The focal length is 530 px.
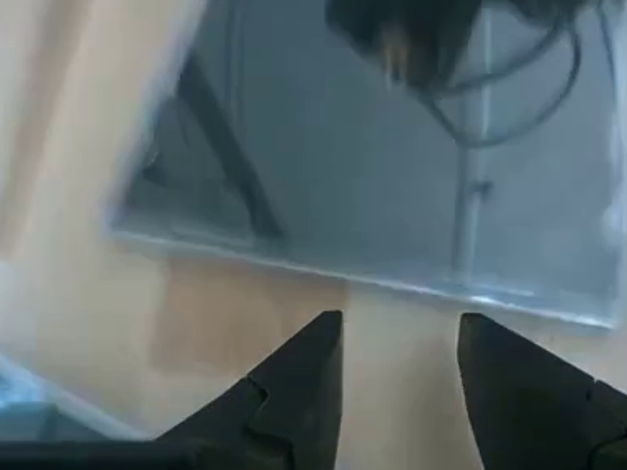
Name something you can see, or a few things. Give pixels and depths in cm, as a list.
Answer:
- dark case (383, 140): 13.1 cm

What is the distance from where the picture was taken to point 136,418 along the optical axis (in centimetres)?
11.6

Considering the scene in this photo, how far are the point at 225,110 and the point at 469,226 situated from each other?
0.069 meters

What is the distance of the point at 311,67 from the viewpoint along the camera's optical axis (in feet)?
0.464

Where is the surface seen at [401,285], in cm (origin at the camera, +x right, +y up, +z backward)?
(2.0, -1.1, -12.0)

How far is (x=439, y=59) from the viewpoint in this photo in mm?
137

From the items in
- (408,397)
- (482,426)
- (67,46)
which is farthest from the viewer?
(67,46)

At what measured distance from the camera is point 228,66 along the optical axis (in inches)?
5.72

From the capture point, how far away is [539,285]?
4.59 inches

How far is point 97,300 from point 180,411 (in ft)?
0.108

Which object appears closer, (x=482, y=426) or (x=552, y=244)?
(x=482, y=426)

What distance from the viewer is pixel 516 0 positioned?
5.55 inches

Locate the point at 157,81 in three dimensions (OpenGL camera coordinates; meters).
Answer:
(-0.041, 0.042, -0.148)

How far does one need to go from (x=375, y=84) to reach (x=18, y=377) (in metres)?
0.109

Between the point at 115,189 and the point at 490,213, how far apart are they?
0.092m

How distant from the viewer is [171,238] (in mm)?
129

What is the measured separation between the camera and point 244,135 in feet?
0.449

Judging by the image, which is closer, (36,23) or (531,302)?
(531,302)
